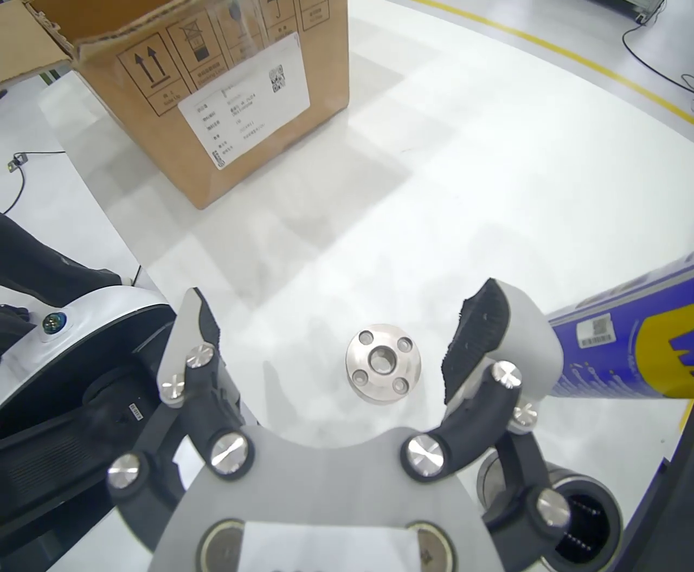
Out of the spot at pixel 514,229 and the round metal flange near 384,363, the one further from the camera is the spot at pixel 514,229.
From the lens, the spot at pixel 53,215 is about 1.157 metres away.
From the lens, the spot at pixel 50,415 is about 0.492 metres away.
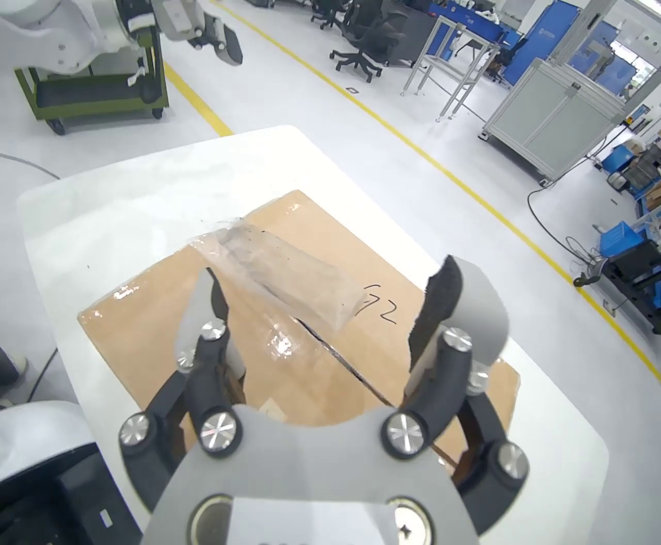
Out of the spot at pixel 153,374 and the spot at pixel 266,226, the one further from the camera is the spot at pixel 266,226.
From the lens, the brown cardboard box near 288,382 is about 0.186 metres away.
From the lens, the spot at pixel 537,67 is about 2.105 metres away.
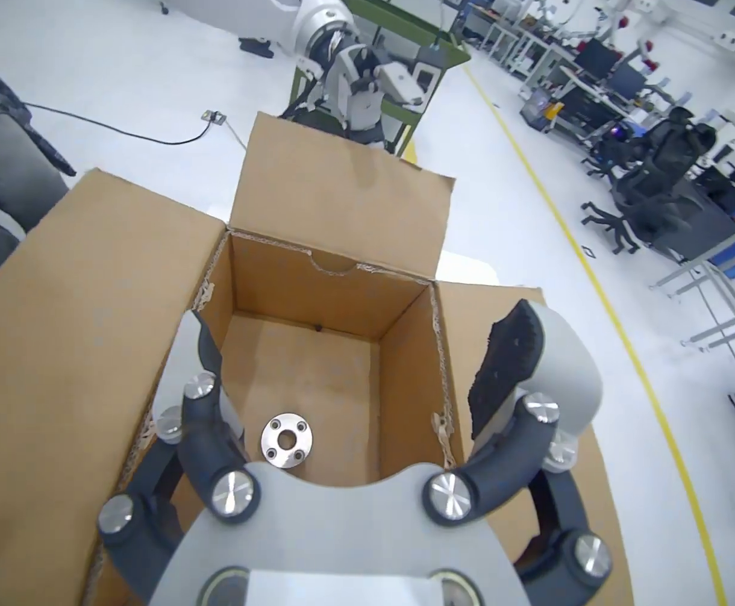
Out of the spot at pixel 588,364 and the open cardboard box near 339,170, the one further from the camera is the open cardboard box near 339,170.
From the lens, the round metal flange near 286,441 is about 0.321 metres away.
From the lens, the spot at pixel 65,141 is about 1.103 metres away.
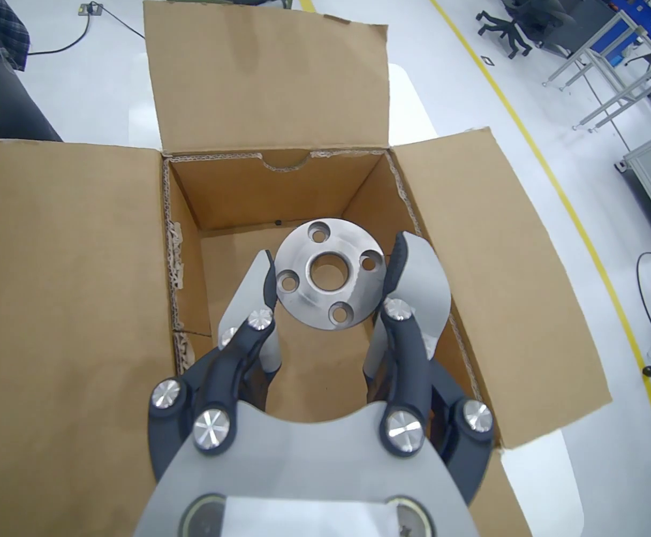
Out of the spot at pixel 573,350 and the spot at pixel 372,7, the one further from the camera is the spot at pixel 372,7.
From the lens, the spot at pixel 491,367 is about 0.227 metres away.
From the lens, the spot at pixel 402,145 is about 0.278 metres away.
